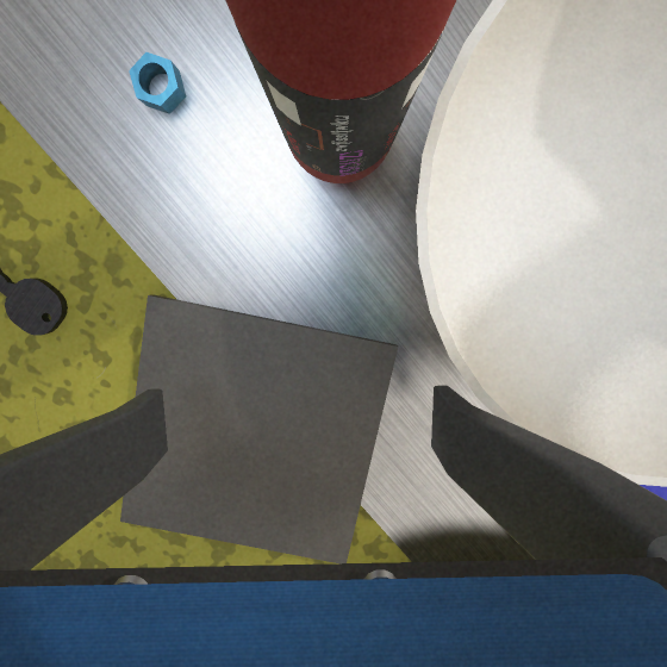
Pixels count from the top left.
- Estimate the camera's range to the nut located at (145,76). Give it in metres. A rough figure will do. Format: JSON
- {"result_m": 0.15}
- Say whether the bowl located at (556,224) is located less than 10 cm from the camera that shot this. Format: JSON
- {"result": false}
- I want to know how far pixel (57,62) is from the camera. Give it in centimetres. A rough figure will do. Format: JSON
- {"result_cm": 15}
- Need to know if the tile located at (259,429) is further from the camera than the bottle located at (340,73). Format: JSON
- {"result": true}
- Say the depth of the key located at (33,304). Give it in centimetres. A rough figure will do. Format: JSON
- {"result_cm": 17}
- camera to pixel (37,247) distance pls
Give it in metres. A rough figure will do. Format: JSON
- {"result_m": 0.16}
